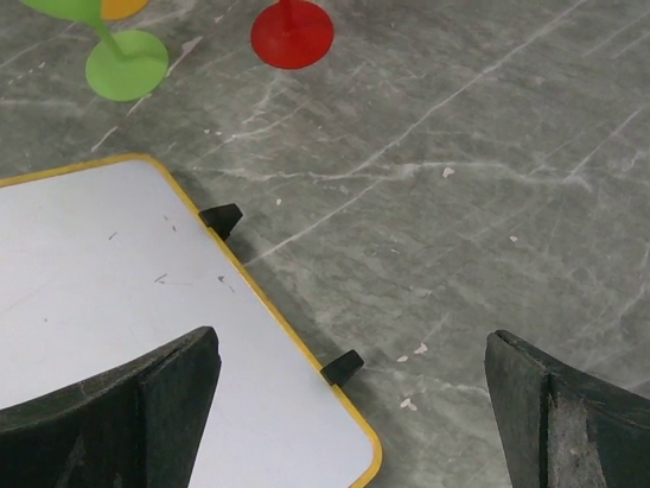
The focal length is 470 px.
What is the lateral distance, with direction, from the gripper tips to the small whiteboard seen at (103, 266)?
Maybe 169 mm to the left.

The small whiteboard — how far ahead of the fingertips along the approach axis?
Around 115 mm forward.

